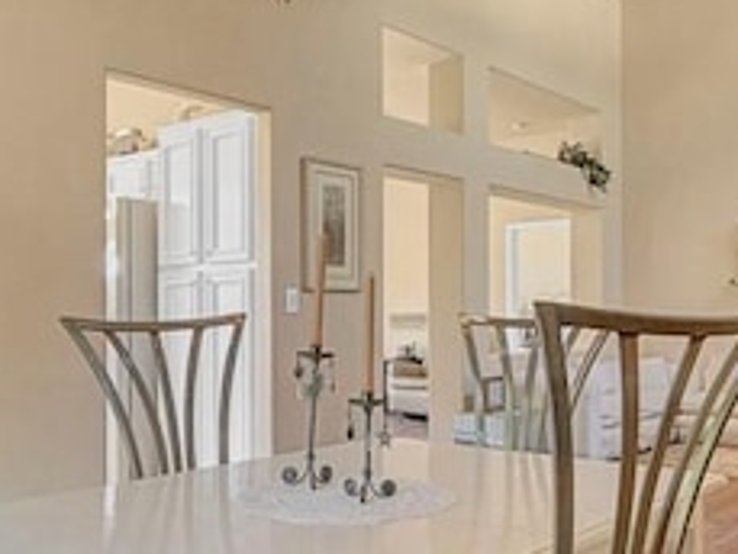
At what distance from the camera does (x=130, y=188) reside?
17.4 ft

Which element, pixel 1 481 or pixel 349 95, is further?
pixel 349 95

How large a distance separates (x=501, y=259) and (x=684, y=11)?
3498mm

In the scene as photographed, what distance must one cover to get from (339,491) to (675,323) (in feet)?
2.82

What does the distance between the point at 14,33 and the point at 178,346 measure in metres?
2.17

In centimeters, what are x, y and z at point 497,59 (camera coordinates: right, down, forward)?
(94, -156, 626)

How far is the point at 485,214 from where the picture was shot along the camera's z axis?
6.05 m

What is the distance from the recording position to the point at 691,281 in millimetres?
8032

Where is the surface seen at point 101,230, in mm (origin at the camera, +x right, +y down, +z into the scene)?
(-1035, -174, 3339)

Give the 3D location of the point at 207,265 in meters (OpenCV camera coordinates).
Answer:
(-0.85, -0.05, 4.57)

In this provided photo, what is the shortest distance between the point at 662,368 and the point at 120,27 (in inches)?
173

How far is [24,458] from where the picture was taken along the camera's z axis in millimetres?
3081

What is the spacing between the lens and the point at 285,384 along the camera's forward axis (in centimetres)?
423

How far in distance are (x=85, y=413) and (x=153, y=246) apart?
1.82 m

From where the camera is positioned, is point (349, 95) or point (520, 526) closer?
point (520, 526)

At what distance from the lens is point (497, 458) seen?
218cm

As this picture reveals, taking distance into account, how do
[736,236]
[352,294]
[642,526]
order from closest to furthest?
[642,526]
[352,294]
[736,236]

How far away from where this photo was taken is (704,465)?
4.58 feet

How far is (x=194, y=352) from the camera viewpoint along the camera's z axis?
2.28m

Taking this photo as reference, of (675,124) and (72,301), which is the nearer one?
(72,301)

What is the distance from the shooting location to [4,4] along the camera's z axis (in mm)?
3056

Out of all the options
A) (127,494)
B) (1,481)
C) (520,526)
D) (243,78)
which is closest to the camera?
(520,526)

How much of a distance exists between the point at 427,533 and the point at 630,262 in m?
7.39
